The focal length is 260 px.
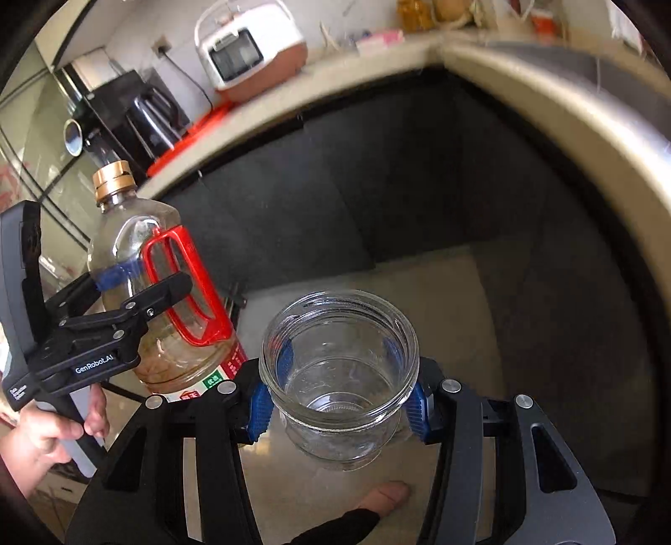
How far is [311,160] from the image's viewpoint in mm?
579

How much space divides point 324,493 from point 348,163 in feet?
3.334

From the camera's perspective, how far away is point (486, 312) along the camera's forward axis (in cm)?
76.1

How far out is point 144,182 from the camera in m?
0.618

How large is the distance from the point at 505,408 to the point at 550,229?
0.304 metres

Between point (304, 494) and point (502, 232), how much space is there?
3.285 ft

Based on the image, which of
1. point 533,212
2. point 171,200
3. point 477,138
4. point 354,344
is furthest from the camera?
point 171,200

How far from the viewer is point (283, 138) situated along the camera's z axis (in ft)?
1.723

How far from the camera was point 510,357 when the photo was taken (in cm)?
58.4

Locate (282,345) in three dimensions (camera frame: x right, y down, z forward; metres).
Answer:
(-0.025, 0.031, 0.105)

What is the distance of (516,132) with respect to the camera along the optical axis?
0.794 feet

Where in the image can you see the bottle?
(128, 234)

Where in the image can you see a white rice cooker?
(252, 46)

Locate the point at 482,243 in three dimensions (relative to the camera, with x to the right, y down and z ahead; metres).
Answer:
(0.432, -0.093, 0.692)

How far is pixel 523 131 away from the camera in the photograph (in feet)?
0.734

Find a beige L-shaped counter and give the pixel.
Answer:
[545,84]

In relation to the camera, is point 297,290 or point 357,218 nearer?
point 357,218

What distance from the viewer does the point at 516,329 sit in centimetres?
48.5

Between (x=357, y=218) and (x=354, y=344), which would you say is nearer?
(x=354, y=344)

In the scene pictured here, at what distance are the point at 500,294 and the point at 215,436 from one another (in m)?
0.716
